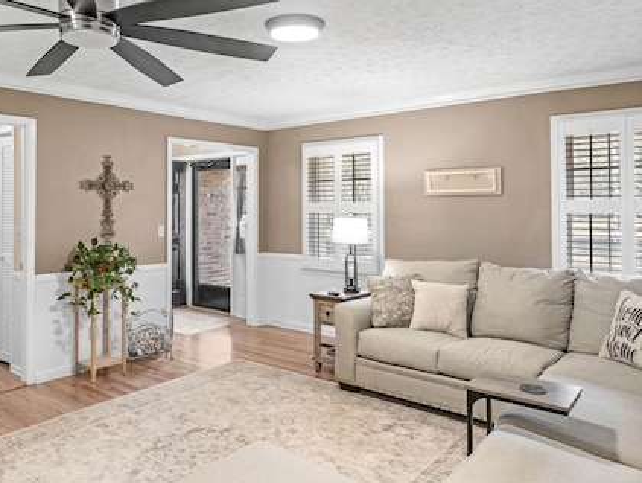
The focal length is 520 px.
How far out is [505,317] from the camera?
12.6 ft

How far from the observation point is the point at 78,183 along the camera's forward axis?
14.9 ft

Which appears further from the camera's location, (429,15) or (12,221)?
(12,221)

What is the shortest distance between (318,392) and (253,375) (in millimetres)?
665

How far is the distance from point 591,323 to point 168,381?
10.6 feet

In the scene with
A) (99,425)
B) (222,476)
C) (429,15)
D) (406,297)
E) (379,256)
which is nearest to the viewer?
(222,476)

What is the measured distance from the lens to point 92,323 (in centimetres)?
451

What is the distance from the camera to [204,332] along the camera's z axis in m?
6.06

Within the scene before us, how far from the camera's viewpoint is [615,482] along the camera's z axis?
1.84m

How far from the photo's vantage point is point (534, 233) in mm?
4519

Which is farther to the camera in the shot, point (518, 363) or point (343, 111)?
point (343, 111)

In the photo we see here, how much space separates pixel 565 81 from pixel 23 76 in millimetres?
4327

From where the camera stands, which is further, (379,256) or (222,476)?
(379,256)

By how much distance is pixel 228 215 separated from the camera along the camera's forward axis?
23.2ft

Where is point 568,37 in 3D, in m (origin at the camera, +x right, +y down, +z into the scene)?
(1.56, -1.29, 3.29)

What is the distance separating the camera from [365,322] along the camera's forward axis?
419cm

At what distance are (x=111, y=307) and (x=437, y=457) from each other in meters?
3.23

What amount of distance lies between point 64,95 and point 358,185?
115 inches

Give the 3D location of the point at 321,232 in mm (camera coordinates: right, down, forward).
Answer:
(4, -108, 5887)

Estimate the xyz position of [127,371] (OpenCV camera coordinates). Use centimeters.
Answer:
(-172, 114, 463)

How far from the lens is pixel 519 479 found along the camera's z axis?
1.84 m

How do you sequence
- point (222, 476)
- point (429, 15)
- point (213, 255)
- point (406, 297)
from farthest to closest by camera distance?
1. point (213, 255)
2. point (406, 297)
3. point (429, 15)
4. point (222, 476)

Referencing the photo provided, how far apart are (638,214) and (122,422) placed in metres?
4.05
